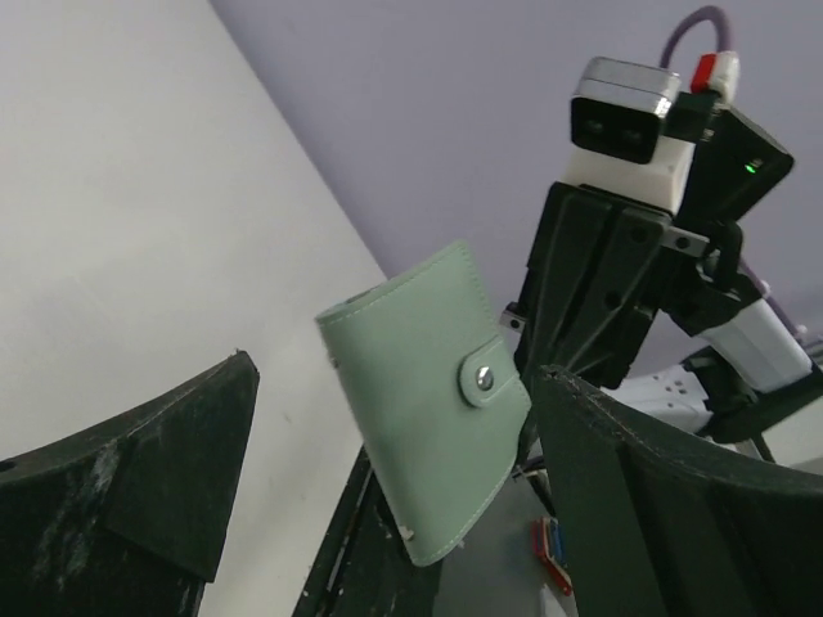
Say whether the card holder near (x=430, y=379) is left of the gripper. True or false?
false
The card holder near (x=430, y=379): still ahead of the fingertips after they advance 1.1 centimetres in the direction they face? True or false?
true
